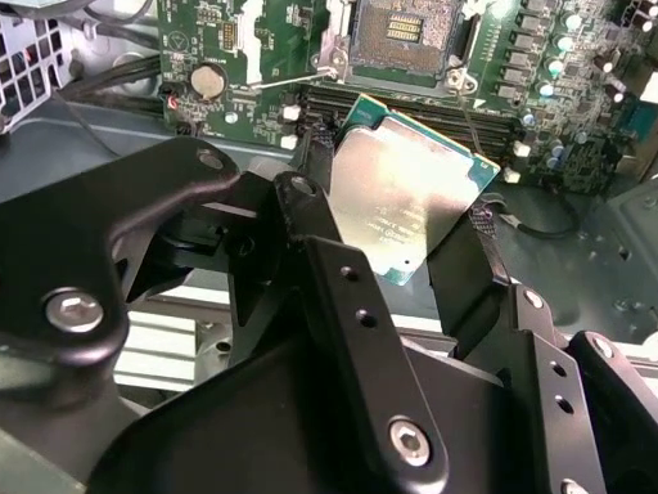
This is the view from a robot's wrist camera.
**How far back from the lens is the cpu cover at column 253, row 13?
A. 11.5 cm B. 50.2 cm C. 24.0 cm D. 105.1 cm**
C. 24.0 cm

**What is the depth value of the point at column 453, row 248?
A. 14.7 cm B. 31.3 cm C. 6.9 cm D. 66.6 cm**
A. 14.7 cm

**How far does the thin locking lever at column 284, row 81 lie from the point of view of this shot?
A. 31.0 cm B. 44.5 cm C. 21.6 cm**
A. 31.0 cm

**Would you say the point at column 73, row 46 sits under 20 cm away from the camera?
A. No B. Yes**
A. No

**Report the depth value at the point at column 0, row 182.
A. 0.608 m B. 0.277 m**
B. 0.277 m

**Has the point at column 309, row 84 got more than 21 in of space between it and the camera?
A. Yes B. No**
B. No

